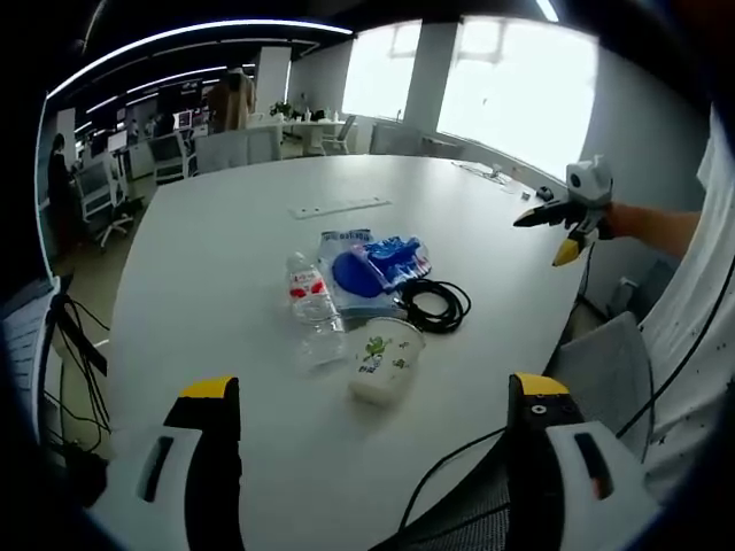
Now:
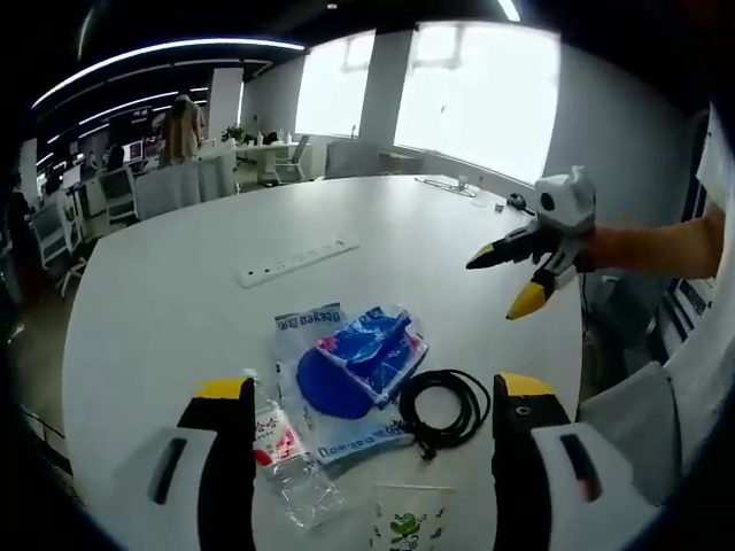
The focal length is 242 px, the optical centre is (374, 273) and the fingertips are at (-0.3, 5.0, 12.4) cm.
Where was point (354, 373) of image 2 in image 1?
[372, 262]
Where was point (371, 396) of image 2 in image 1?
[382, 283]
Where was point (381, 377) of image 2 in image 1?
[392, 274]
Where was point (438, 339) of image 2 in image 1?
[441, 269]
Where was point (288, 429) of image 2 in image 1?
[321, 282]
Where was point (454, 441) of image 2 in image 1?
[438, 326]
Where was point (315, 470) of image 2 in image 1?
[333, 306]
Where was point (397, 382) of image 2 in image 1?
[403, 281]
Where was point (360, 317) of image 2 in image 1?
[383, 240]
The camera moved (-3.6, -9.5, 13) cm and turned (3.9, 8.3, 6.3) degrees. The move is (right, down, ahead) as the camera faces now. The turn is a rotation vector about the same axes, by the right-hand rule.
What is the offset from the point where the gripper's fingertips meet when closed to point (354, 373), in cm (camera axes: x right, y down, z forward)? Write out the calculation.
Match in image 1: (372, 262)
Lens distortion: too large to triangulate
Depth ≈ 24.9 cm
Right of the camera ≈ -2.1 cm
Down from the camera ≈ 10.9 cm
Offset = (right, down, depth) - fingertips = (-2.1, 10.9, 24.9) - (-0.3, 5.0, 12.4) = (-1.8, 5.9, 12.5) cm
Between the fingers? no
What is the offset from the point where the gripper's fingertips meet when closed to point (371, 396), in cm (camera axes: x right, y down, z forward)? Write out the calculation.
Match in image 1: (382, 283)
Lens distortion: too large to triangulate
Depth ≈ 24.2 cm
Right of the camera ≈ -0.3 cm
Down from the camera ≈ 13.6 cm
Offset = (right, down, depth) - fingertips = (-0.3, 13.6, 24.2) - (-0.3, 5.0, 12.4) = (0.0, 8.6, 11.8) cm
Between the fingers? no
